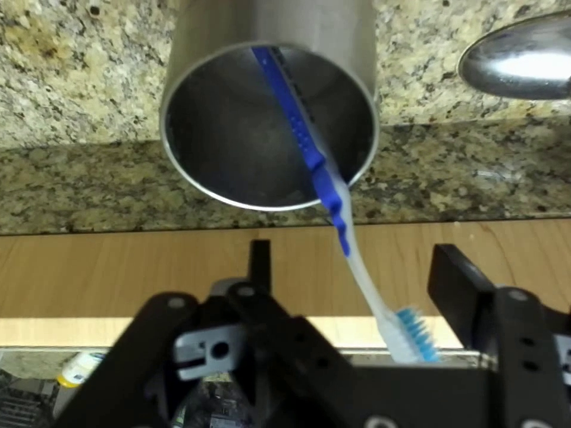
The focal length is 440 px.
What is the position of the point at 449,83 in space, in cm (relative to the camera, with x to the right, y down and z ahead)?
(9.8, -7.8, 26.4)

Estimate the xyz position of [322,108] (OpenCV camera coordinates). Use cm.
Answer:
(1.6, -4.7, 19.4)

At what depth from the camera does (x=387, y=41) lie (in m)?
0.24

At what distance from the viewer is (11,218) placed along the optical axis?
282mm

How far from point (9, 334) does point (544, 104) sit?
0.34 metres

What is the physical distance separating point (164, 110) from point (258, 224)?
121 mm

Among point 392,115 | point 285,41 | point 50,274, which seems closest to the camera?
point 285,41

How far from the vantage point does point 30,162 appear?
31.6cm

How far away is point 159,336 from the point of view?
10.0 centimetres

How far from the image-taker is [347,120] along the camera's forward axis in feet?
0.58

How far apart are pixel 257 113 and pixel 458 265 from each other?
0.383 feet

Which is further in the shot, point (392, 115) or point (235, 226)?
point (392, 115)

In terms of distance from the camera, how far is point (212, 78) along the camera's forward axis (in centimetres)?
19.2

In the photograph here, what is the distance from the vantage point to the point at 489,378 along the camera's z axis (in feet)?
0.30

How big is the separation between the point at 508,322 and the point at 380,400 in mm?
46

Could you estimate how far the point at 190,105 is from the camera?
175 mm

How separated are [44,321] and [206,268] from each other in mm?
90

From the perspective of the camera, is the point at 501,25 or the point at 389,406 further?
the point at 501,25

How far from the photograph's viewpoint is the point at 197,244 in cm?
25.1

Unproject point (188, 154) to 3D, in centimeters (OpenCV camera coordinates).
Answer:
(-3.9, -2.4, 17.7)

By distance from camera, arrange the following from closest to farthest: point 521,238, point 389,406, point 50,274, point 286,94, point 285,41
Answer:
point 389,406, point 285,41, point 286,94, point 521,238, point 50,274

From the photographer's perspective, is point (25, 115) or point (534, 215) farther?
point (25, 115)

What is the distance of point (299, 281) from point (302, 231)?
33mm
